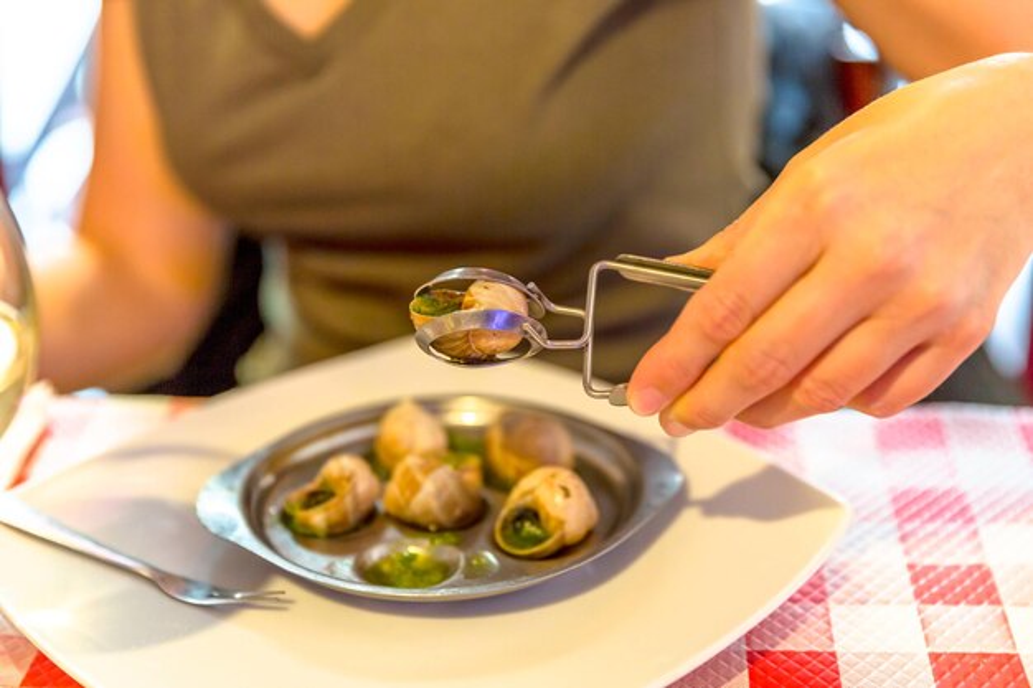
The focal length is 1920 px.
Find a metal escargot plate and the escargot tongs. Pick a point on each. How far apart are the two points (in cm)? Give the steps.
Metal escargot plate: pixel (467, 548), depth ≈ 65.3 cm
Escargot tongs: pixel (543, 307), depth ≈ 61.7 cm
Gap in the image plane ≈ 8.5 cm
Depth gap = 65.3 − 61.7 = 3.6 cm
Total distance = √(gap in the image plane² + depth gap²) = √(8.5² + 3.6²) = 9.2 cm
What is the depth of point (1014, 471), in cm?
71.7
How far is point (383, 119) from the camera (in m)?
0.88
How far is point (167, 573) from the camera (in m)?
0.63
